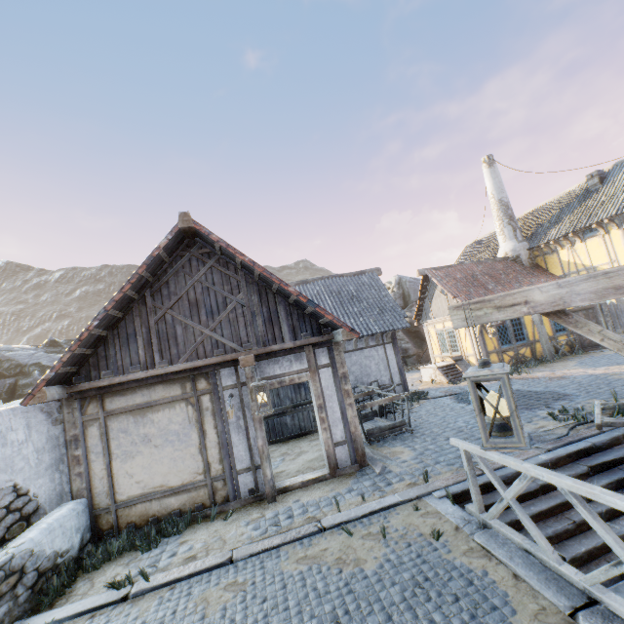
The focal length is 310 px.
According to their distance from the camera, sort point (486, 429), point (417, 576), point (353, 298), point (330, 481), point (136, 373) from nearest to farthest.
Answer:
1. point (486, 429)
2. point (417, 576)
3. point (136, 373)
4. point (330, 481)
5. point (353, 298)

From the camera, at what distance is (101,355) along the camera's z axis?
243 inches

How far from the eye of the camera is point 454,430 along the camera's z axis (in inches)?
327

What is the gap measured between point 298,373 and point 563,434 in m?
5.85

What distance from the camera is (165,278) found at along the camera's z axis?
6602 mm

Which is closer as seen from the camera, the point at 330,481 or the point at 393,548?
the point at 393,548

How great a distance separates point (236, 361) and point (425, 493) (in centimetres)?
443

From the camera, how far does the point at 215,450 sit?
6555 millimetres

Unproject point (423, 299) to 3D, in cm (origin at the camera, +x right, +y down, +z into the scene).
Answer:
(647, -71, 1808)

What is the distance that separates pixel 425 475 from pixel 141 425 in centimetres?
563

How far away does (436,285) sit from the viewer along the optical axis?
55.3 ft

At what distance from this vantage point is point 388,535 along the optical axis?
15.0 ft

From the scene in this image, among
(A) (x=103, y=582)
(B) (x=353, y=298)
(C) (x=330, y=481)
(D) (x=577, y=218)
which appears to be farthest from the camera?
(D) (x=577, y=218)

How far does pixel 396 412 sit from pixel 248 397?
6.54 m

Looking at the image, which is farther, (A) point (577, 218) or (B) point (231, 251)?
(A) point (577, 218)

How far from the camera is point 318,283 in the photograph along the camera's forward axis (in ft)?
48.2

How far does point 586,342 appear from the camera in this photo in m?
15.3

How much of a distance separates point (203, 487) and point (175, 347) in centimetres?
294

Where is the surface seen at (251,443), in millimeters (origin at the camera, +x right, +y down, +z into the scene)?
(-1310, 2819, 6707)

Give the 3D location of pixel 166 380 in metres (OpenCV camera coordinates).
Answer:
(-3.07, 1.45, 6.57)

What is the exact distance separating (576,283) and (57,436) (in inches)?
328

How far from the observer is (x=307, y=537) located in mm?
4922

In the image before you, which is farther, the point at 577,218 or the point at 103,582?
the point at 577,218
